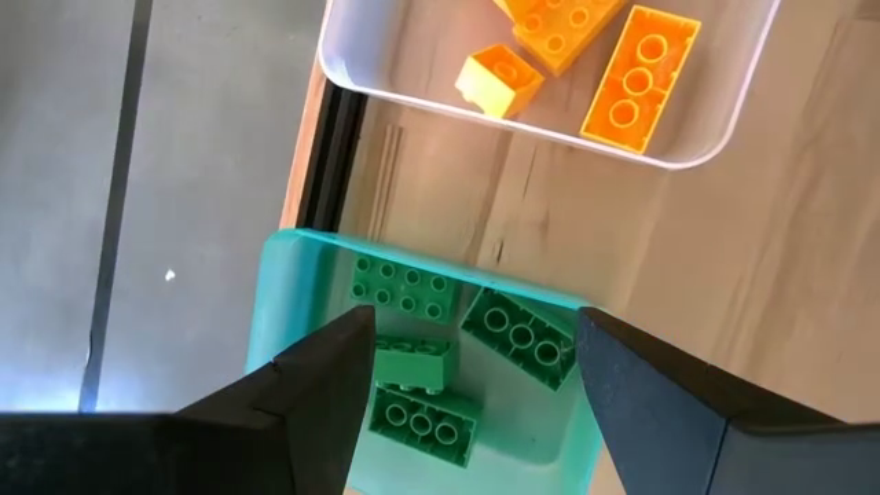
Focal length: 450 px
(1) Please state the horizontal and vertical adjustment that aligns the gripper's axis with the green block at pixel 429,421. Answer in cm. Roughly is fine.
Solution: The alignment correction needed for the green block at pixel 429,421 in gripper coordinates is 2 centimetres to the left and 13 centimetres down.
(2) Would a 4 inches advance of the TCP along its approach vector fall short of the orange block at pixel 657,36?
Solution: Yes
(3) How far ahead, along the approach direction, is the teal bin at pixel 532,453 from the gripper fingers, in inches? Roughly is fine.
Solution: 4 inches from the fingertips.
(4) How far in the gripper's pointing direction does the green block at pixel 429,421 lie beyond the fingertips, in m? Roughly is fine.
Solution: 0.11 metres more.
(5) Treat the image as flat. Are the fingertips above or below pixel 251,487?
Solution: The fingertips appear above pixel 251,487 in the image.
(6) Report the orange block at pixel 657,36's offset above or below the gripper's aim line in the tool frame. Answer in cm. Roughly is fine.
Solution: The up/down offset of the orange block at pixel 657,36 from the tool axis, in the tool frame, is 8 centimetres up.
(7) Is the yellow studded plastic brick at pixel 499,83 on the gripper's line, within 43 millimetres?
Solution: No
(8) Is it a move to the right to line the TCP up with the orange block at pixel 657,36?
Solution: Yes
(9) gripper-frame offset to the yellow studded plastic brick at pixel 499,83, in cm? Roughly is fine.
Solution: It's 2 centimetres to the right, 6 centimetres up and 14 centimetres forward in the gripper's frame.
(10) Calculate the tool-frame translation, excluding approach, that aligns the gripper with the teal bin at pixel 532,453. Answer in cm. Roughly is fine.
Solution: Aligning the claw with the teal bin at pixel 532,453 in the end effector's frame takes 4 centimetres to the right and 15 centimetres down.
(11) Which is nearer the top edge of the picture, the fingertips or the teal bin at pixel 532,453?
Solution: The fingertips are closer to the top edge than the teal bin at pixel 532,453.
